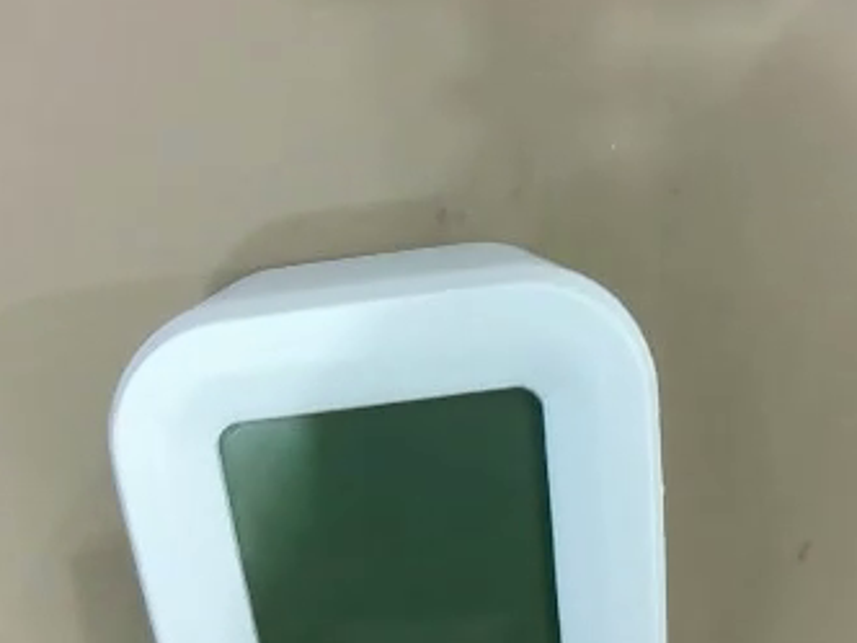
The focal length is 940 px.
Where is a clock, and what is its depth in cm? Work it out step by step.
Location: (398, 597)
Edges: (156, 635), (664, 620)
Size in pixels = √((664 − 156)² + (635 − 620)²) = 508 px
True size ≈ 6.9 cm
Distance from the camera = focal length × true size / size in pixels = 940 × 6.9 / 508 = 12.8 cm
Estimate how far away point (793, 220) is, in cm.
15.3
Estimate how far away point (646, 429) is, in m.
0.116
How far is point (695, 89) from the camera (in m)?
0.145
